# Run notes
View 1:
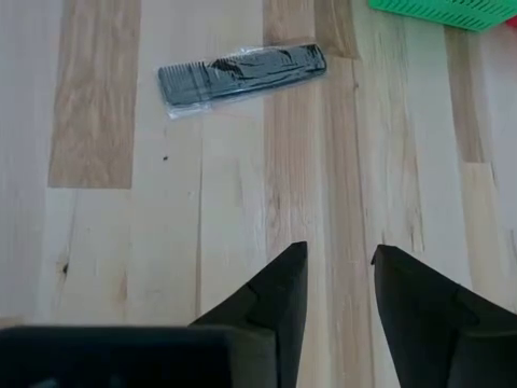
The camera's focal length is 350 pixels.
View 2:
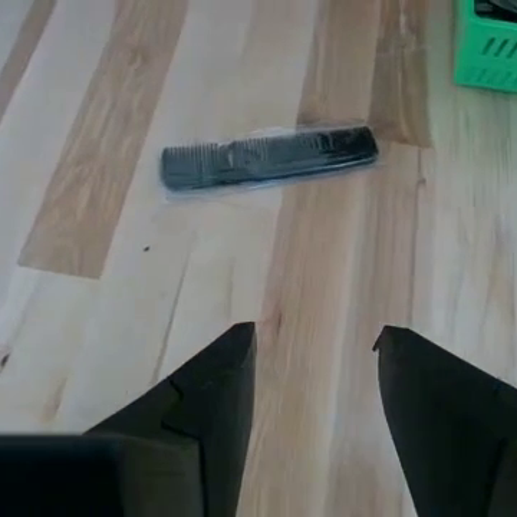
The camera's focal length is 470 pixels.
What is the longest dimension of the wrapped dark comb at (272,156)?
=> 12.8 centimetres
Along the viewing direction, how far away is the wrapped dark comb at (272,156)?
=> 27.6 centimetres
